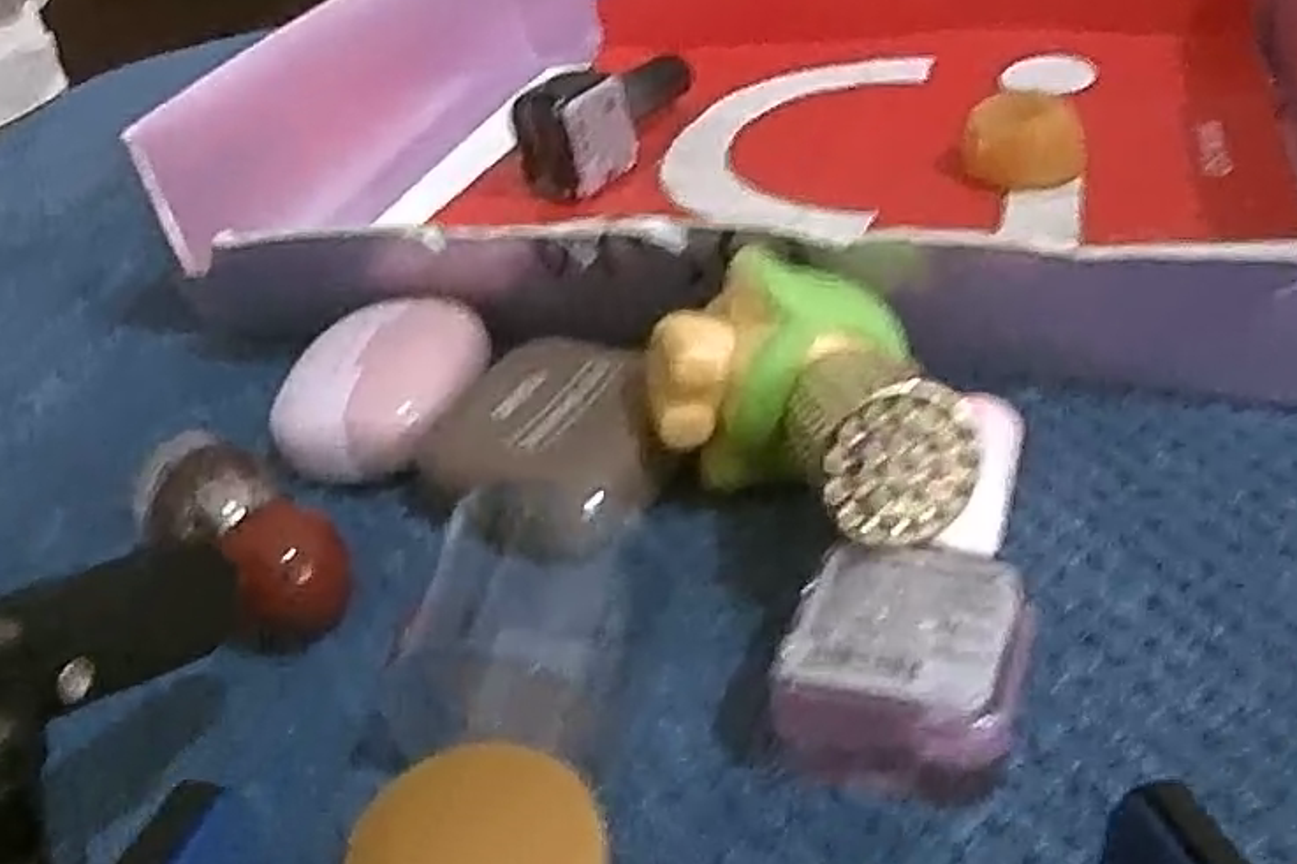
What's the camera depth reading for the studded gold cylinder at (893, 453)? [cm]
16.2 centimetres
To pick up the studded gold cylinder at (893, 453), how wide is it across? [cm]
2.6 centimetres
